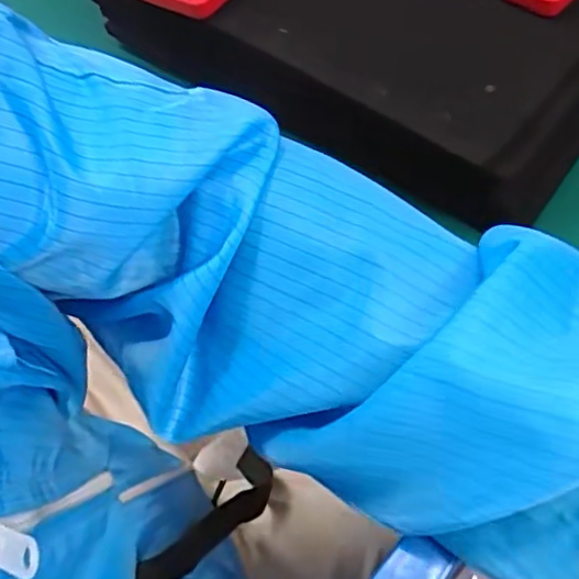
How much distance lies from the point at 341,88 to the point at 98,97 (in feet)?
0.535

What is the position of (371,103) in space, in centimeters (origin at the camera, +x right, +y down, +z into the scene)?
(4.4, -10.0, 33.8)

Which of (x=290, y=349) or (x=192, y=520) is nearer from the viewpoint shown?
(x=290, y=349)

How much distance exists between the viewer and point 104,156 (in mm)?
212

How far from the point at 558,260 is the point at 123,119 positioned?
0.498 ft

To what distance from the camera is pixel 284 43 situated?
0.378m

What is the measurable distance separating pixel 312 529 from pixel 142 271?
1.203 ft

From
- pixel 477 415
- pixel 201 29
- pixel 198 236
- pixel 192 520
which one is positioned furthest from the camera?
pixel 192 520

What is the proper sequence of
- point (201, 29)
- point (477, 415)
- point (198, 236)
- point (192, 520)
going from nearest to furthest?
1. point (477, 415)
2. point (198, 236)
3. point (201, 29)
4. point (192, 520)

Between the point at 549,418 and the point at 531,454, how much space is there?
0.012m

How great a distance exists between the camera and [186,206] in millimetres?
232

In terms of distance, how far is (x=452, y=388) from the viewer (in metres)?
0.183

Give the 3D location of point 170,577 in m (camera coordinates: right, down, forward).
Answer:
(-0.068, 0.168, 0.411)

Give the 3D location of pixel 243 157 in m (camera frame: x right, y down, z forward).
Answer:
(-0.017, -0.048, 0.232)

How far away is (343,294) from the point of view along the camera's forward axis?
216 millimetres

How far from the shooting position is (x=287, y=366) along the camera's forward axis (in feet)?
0.734

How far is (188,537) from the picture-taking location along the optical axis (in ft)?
1.421

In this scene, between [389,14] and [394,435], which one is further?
[389,14]

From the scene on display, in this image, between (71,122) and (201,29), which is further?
(201,29)

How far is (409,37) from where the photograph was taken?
42.0 cm

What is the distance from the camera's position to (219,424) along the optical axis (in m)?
0.245

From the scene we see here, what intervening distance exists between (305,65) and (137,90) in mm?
154

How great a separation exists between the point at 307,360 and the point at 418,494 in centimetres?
5.4
